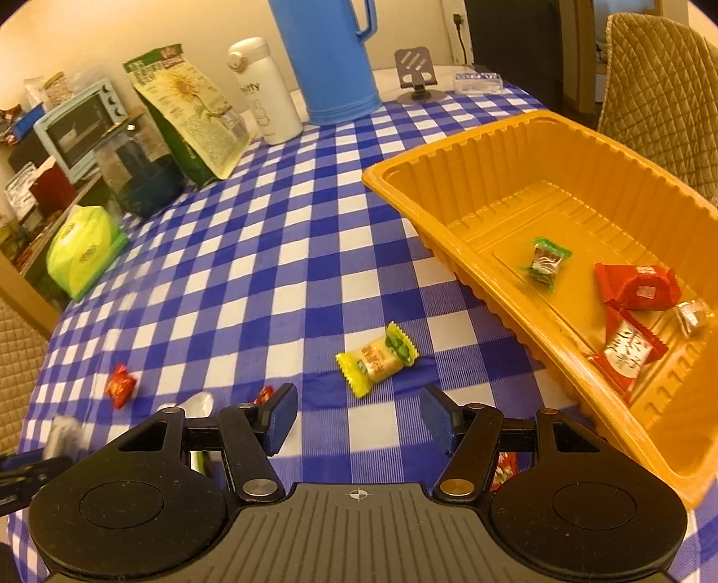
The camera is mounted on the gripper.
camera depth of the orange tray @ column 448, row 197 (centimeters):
25.5
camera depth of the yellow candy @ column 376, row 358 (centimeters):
20.1
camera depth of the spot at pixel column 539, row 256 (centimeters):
20.8
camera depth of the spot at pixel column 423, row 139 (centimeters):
38.2
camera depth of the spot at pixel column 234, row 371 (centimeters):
23.3
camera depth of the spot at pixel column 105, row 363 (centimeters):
27.7
